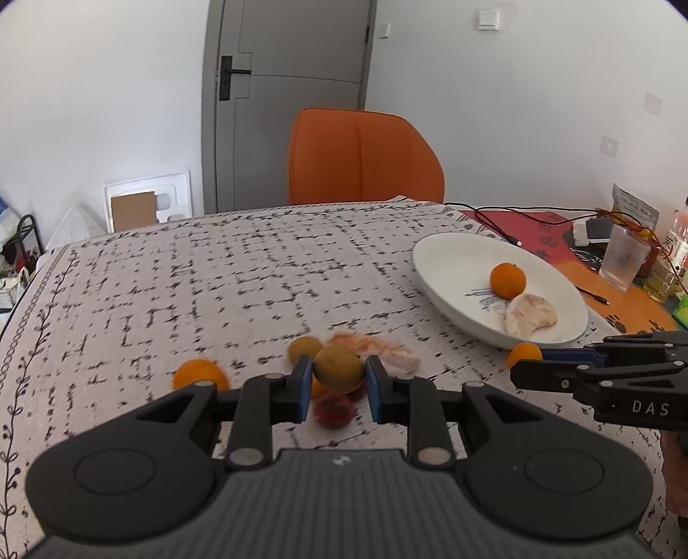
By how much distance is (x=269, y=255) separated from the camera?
0.352 meters

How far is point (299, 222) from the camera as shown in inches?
17.44

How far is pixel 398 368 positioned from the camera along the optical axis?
0.221 m

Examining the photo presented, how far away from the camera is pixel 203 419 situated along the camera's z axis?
0.247 feet

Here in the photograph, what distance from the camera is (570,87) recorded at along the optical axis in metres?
0.609

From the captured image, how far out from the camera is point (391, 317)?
28.6 cm

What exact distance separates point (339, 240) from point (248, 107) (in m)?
1.340

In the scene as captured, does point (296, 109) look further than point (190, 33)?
Yes

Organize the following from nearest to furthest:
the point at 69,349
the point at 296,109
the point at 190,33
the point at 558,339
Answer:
the point at 69,349, the point at 558,339, the point at 190,33, the point at 296,109

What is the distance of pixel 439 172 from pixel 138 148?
136.0 centimetres

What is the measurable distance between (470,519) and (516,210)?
0.778 m

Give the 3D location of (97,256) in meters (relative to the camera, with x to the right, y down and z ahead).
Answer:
(-0.311, -0.039, 0.322)

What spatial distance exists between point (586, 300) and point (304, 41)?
1.638 m

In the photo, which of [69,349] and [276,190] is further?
[276,190]

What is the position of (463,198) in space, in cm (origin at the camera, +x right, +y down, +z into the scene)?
(47.2, -34.1, 113.8)

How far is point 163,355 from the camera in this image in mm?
211

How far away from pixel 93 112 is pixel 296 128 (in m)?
1.214

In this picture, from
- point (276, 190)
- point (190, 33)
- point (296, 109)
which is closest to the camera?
point (190, 33)

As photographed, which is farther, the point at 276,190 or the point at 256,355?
the point at 276,190

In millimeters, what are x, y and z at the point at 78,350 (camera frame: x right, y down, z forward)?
(-220, 53, 197)

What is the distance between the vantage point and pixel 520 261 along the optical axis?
35.7 cm

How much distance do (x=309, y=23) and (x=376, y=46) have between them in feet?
1.267

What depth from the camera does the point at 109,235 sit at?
0.370 metres
